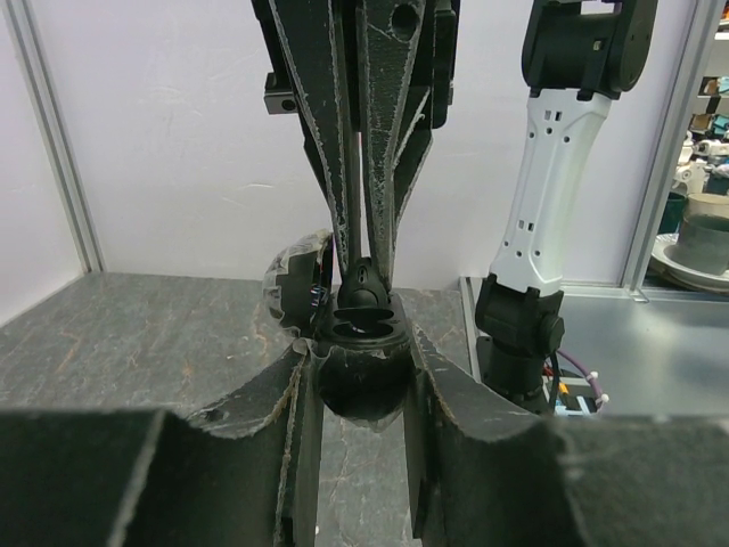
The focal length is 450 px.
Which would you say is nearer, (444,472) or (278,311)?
(444,472)

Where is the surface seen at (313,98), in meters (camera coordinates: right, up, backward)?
(-0.017, 0.053, -0.134)

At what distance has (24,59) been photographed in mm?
721

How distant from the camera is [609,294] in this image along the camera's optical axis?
2.517 ft

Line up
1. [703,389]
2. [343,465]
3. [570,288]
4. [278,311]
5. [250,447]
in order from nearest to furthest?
[250,447] < [278,311] < [343,465] < [703,389] < [570,288]

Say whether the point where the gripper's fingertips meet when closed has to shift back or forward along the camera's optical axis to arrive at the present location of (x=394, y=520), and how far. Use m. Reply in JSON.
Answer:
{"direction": "forward", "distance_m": 0.241}

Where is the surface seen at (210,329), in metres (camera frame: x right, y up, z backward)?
(-0.242, -0.082, -0.670)

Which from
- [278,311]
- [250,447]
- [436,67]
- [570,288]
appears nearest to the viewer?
[250,447]

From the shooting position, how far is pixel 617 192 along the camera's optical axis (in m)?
0.729

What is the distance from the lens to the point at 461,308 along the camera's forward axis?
728 millimetres

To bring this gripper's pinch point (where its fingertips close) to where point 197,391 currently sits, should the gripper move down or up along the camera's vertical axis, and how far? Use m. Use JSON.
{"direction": "down", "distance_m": 0.123}

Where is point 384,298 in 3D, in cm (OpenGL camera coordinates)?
(0.4, -0.7, -14.0)

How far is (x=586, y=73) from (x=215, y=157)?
0.604 metres

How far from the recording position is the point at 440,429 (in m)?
0.071

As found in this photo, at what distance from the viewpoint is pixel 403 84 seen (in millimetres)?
133

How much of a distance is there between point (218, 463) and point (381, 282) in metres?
0.102

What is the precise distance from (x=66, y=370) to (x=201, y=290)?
25.1 centimetres

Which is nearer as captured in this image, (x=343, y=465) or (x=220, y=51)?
(x=343, y=465)

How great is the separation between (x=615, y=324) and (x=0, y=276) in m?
0.974

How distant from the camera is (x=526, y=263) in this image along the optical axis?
448 millimetres

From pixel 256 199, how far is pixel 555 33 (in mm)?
557

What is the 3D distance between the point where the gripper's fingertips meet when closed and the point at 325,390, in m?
0.039

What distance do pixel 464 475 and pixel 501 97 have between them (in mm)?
734

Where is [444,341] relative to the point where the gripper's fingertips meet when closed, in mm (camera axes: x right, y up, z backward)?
(108, -76, -492)

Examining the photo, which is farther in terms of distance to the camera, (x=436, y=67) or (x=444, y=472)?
(x=436, y=67)

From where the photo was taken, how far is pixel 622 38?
0.358 m

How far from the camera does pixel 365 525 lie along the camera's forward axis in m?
0.386
